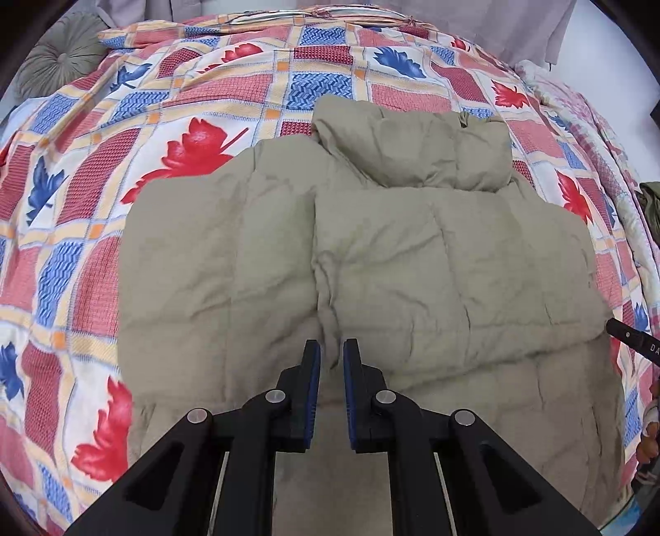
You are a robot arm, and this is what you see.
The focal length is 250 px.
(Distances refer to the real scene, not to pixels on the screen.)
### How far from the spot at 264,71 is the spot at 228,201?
28.1 centimeters or so.

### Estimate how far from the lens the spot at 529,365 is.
16.7 centimeters, roughly.

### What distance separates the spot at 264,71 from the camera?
It's about 27.4 centimeters away.

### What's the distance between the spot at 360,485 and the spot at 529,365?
About 17.2 centimeters, straight-line.

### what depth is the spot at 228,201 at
I'd say 16.4 centimeters.

